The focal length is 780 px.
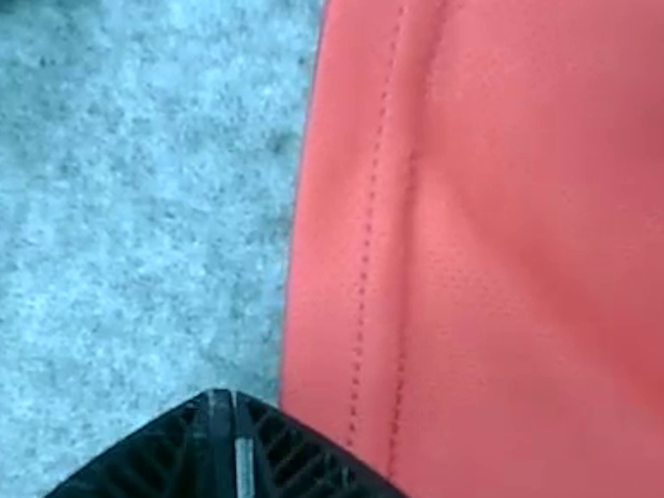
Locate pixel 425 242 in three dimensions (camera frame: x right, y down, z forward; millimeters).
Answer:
(15, -1, 126)

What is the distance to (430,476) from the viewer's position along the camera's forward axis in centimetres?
12.8

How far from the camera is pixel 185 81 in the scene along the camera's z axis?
12.7 centimetres

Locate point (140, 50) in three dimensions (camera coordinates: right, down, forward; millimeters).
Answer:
(-31, -32, 127)

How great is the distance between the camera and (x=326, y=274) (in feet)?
0.412

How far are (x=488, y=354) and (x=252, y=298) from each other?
0.128ft

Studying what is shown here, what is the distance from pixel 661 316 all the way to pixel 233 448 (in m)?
0.071

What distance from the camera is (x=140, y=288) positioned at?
0.127 m

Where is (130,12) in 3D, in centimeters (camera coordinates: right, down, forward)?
(-3.3, -3.8, 12.6)

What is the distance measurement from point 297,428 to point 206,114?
52 mm

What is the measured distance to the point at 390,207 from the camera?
0.410 ft

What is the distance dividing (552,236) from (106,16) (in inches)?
3.14

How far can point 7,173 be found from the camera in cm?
12.5

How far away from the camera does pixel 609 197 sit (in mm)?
130

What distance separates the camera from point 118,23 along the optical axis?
0.126 m

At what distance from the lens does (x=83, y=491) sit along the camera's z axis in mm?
97

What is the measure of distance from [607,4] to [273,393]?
0.269 feet

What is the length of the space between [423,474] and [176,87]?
7.5 cm
